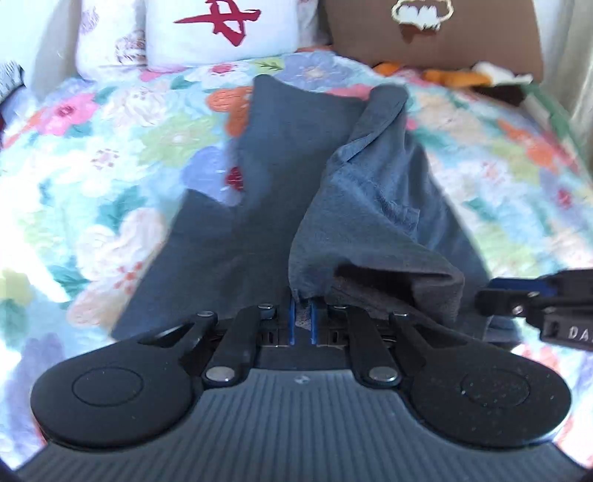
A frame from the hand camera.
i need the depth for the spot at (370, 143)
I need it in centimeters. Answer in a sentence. The z-distance from the camera to the spot at (370, 143) is 26.9 cm.
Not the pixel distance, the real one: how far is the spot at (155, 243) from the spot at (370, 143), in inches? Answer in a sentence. The actual distance between the spot at (155, 243) and the spot at (370, 143) is close to 9.3 in.
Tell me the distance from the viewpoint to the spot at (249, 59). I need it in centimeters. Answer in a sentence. The spot at (249, 59) sits 49.1 cm from the camera.
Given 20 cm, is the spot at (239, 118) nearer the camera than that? no
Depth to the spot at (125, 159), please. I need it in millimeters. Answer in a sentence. The estimated depth of the spot at (125, 159) from the camera is 315 mm.
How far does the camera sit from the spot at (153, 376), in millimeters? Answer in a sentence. In camera coordinates, the spot at (153, 376) has a depth of 54 mm.
